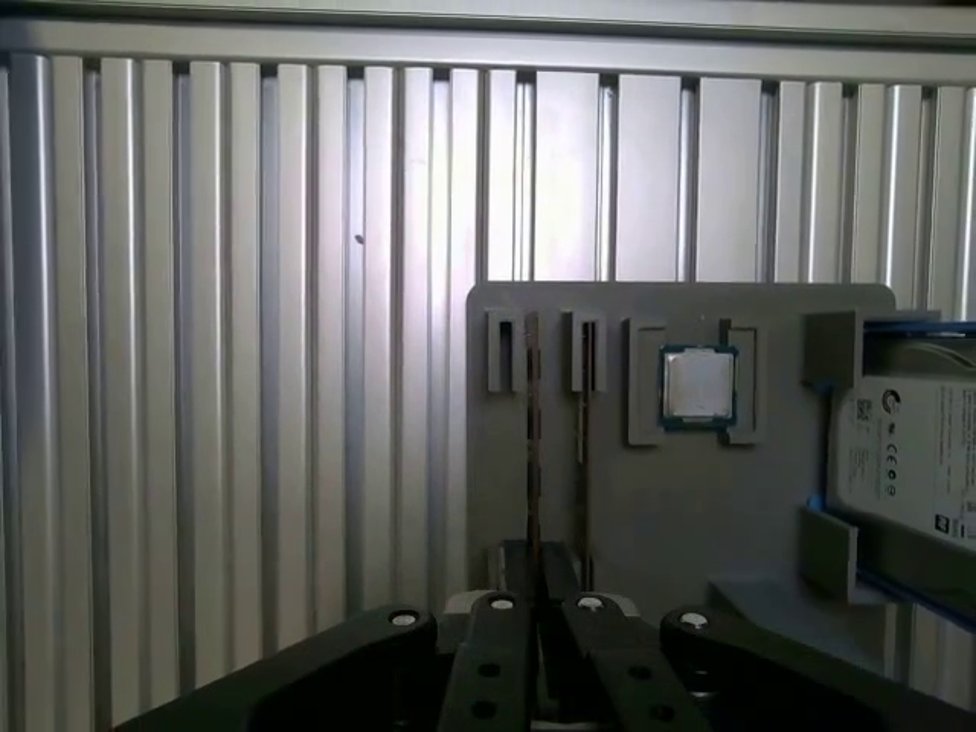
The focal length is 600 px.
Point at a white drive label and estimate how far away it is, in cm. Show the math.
Position in the image: (906, 430)
Opposite edges: (903, 524), (908, 379)
Size in pixels = √((908 − 903)² + (524 − 379)²) = 145 px
True size ≈ 5.8 cm
Depth = focal length × true size ÷ size in pixels = 600 × 5.8 ÷ 145 = 24.0 cm
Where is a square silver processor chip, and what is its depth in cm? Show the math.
Position in the image: (699, 374)
Opposite edges: (698, 348), (698, 423)
Size in pixels = 423 − 348 = 75 px
True size ≈ 3.4 cm
Depth = focal length × true size ÷ size in pixels = 600 × 3.4 ÷ 75 = 27.2 cm
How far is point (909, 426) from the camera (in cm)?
23.2
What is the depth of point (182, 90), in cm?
27.7
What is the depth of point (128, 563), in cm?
28.2
